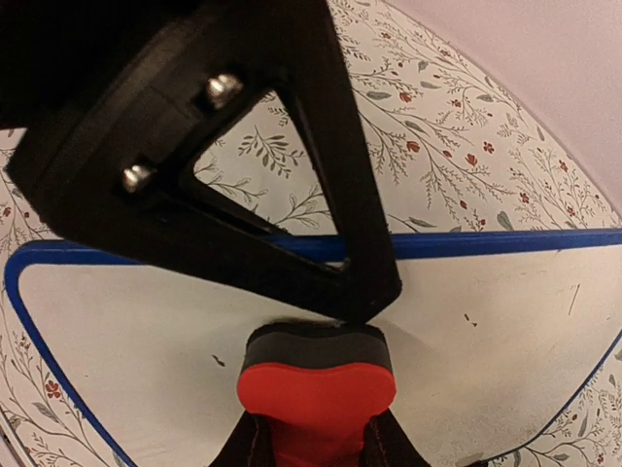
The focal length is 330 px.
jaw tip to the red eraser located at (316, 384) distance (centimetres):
3.0
